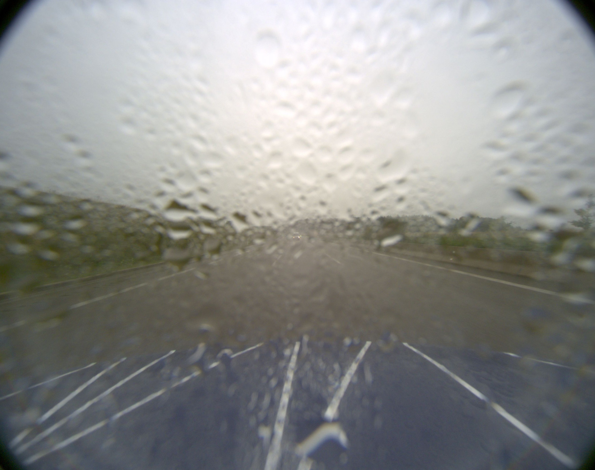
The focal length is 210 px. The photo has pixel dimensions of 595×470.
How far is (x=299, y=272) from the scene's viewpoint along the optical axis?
30.7 ft

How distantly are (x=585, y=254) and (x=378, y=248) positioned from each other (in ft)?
41.0

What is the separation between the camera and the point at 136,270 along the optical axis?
36.2ft

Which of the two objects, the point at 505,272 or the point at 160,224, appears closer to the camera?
the point at 505,272

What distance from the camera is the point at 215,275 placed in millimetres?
9317

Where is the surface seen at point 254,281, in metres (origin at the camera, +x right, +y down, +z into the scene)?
(-1.61, 1.63, 7.67)

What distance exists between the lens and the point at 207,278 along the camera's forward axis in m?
8.52

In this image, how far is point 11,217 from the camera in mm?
11226

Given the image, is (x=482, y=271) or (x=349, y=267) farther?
(x=349, y=267)

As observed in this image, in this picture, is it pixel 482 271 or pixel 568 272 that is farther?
pixel 482 271

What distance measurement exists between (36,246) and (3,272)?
2.27 m

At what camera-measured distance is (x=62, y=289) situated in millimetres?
7524

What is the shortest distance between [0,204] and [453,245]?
78.9 ft

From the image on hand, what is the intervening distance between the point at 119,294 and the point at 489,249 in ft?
43.1

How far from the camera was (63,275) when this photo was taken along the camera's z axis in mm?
9870

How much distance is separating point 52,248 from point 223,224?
3991 centimetres

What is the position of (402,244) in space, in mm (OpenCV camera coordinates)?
(7326, 489, 14809)

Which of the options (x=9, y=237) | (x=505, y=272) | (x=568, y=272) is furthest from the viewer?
(x=9, y=237)

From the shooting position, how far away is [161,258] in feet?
54.9

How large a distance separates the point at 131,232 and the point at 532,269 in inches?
949

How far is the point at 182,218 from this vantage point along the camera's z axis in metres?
32.7

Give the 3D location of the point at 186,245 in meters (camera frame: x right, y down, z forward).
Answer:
(-11.86, 0.85, 22.04)

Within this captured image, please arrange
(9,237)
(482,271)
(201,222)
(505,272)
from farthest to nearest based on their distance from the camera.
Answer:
1. (201,222)
2. (9,237)
3. (482,271)
4. (505,272)
